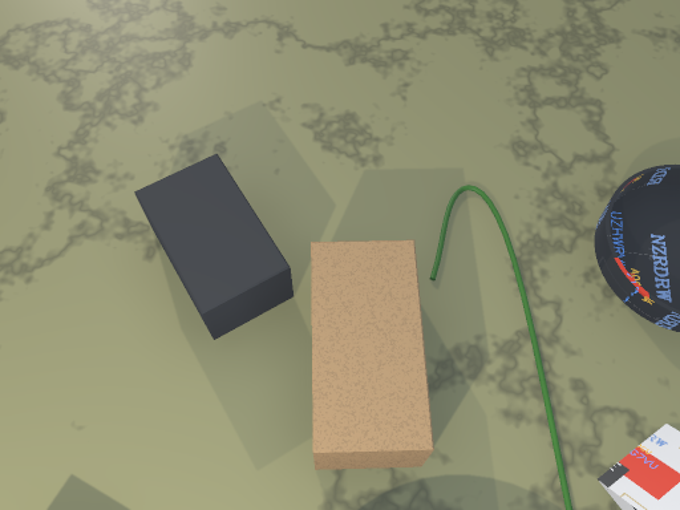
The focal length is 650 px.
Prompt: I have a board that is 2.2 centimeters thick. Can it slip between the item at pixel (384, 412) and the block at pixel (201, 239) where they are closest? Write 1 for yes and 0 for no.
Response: 0

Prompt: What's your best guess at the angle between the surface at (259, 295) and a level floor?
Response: 90°

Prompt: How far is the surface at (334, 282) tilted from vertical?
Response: 90°

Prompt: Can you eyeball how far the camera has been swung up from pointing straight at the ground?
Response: 27°

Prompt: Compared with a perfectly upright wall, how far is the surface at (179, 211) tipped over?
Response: 90°

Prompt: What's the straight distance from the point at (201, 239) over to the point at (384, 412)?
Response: 13.2 centimeters

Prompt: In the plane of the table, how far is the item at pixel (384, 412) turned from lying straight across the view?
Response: 88°

